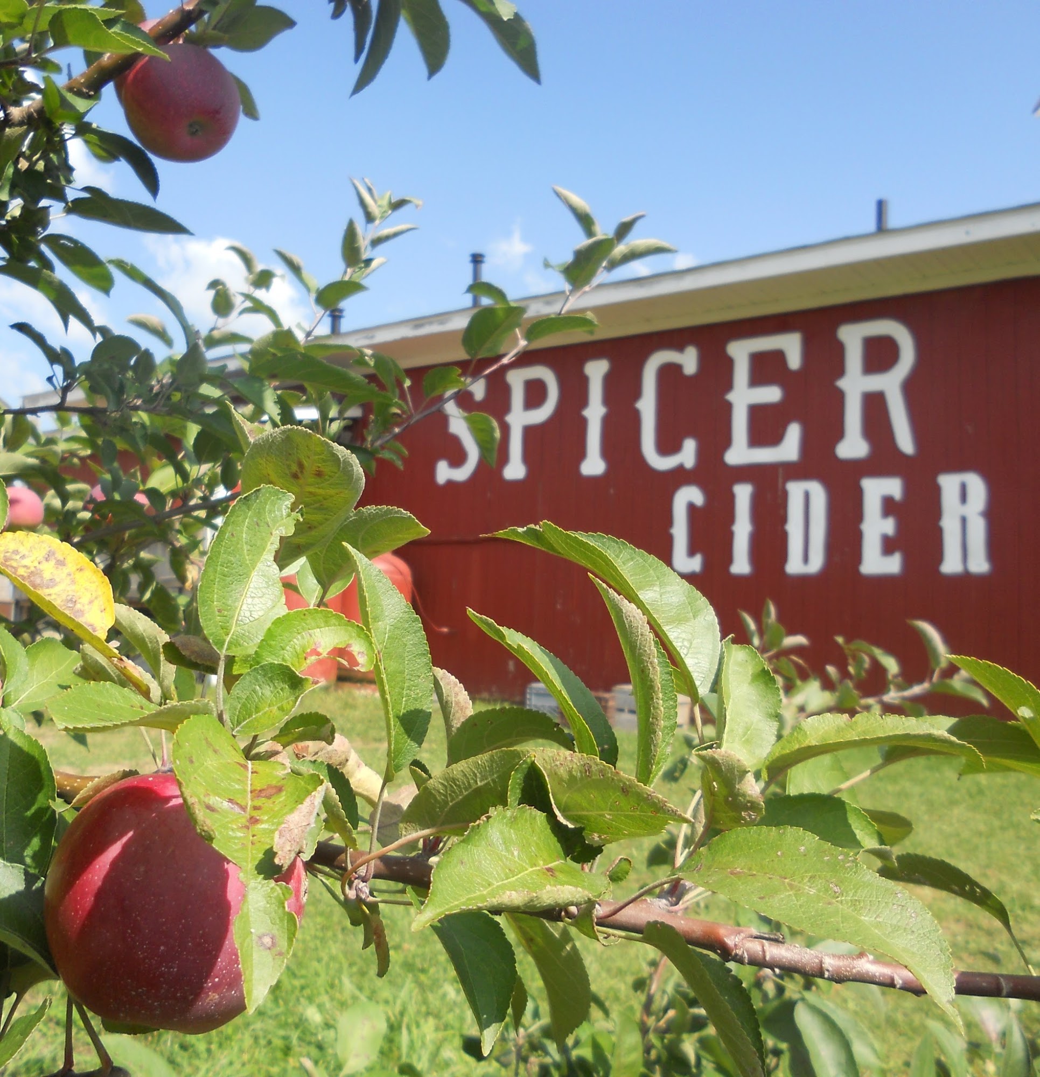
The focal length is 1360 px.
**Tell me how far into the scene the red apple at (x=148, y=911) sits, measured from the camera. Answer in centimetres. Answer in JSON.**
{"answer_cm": 41.3}

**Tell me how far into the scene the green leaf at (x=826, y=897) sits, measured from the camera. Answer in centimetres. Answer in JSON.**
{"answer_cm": 37.2}

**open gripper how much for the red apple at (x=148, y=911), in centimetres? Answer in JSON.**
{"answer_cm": 7.9}

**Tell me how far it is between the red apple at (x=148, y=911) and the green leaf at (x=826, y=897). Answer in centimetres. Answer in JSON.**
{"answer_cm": 20.1}

